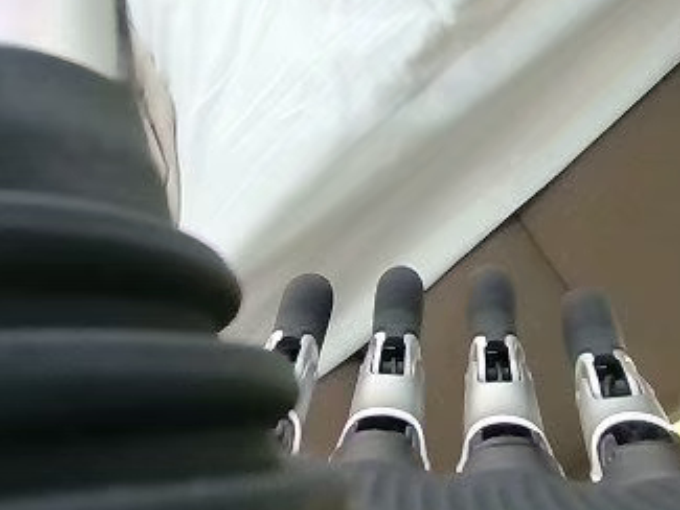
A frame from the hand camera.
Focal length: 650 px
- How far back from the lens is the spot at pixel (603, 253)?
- Roughly 0.451 meters
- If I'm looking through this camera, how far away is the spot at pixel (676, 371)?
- Roughly 0.422 meters
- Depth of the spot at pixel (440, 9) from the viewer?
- Roughly 0.398 meters
